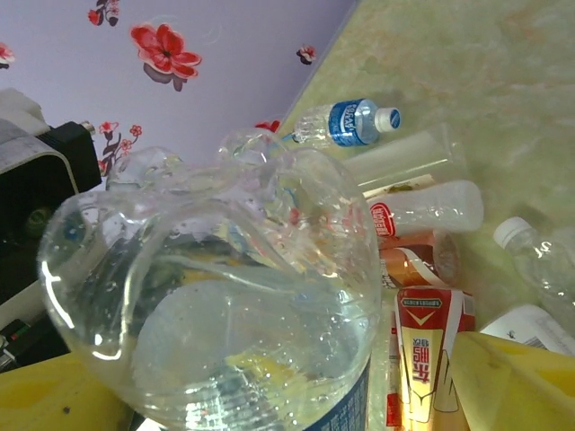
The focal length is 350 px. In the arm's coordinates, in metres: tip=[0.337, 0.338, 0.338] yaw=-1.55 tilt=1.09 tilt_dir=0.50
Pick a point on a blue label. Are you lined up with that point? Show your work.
Blue label: at (344, 135)
Where the gripper would land if it went straight down: (540, 376)
Offset right in the image ≈ -0.130 m
Offset up in the image ≈ 0.308 m
Image right, in the arm's axes = (cos(yaw), sin(yaw)) = (cos(-1.55), sin(-1.55)) = (0.021, -1.000)
Image up, in the arm's axes = (-sin(yaw), cos(yaw)) = (1.000, 0.021)
Move = offset right × image right + offset up × image up = -0.130 × (0.021, -1.000) + 0.308 × (1.000, 0.021) = (0.305, 0.136) m
Goal = tip + move = (0.337, 0.338) + (0.305, 0.136) = (0.642, 0.474) m
Distance to move = √(0.305² + 0.136²) = 0.334 m
Lined up (within 0.02 m)? 0.334 ≥ 0.02, so no
